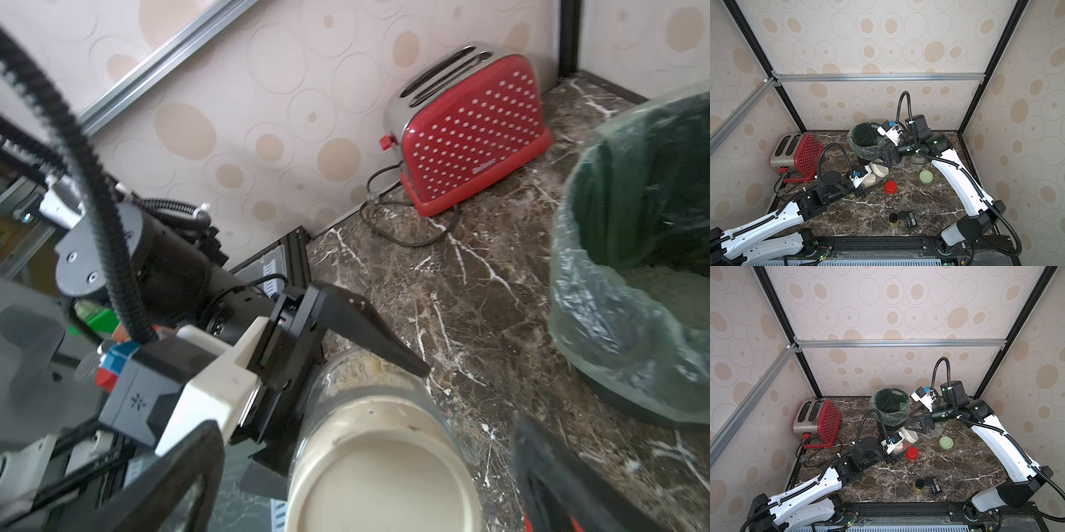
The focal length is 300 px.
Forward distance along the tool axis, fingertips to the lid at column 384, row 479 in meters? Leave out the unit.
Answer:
0.008
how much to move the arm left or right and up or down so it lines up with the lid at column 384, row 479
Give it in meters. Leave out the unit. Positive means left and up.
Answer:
(-0.007, -0.036)
